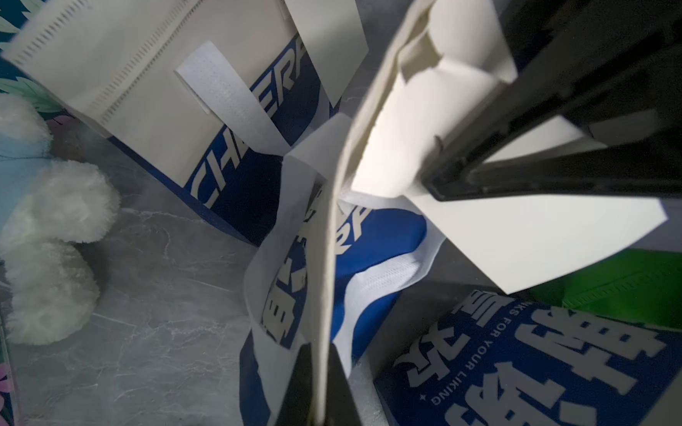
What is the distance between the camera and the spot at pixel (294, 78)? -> I'd say 0.207m.
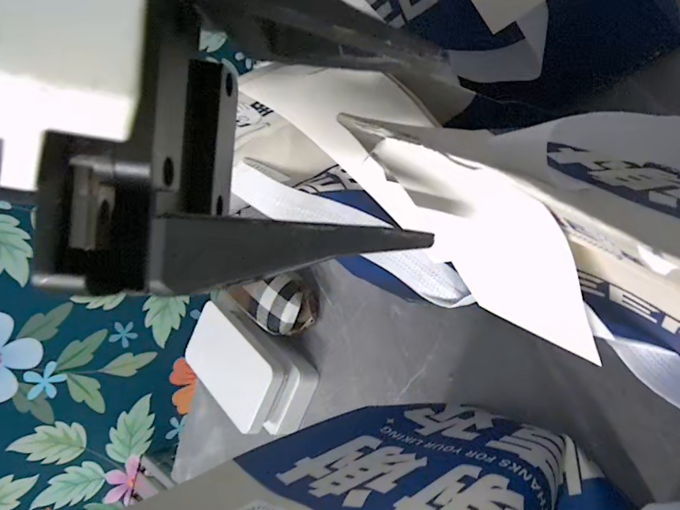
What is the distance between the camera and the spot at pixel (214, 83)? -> I'd say 0.188m.
